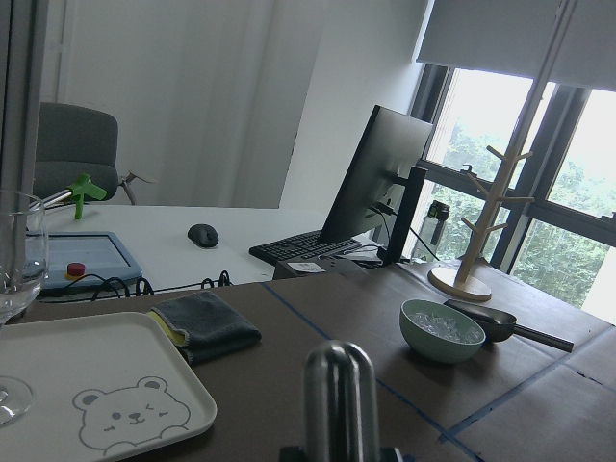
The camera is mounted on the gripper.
please estimate depth for the spot at pixel <603, 369>
I need it in millimeters. Leave out the unit.
827
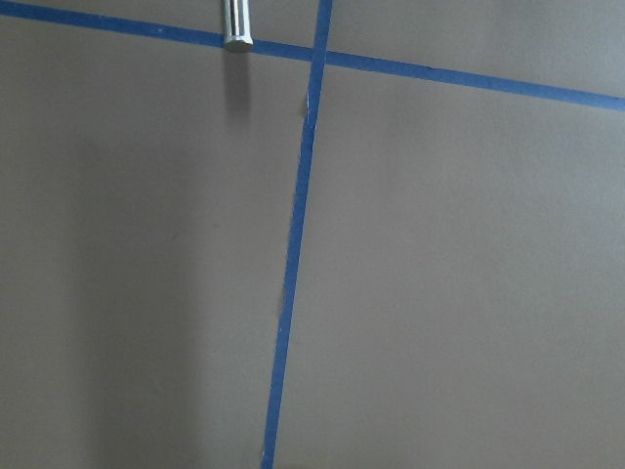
please estimate depth for the spot at pixel <353, 235>
I need it in millimeters. Leave out the unit.
360
